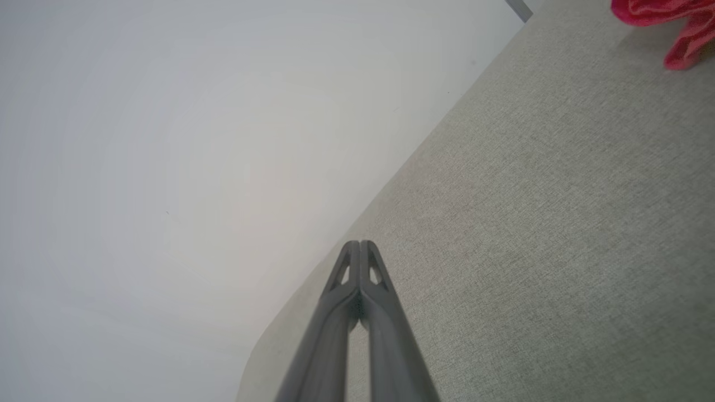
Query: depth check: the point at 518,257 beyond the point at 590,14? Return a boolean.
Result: False
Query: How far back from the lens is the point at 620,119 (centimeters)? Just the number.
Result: 16.6
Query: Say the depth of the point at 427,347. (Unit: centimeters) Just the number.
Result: 21.3
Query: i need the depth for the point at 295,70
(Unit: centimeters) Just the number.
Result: 45.7
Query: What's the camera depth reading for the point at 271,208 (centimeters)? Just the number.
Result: 56.1
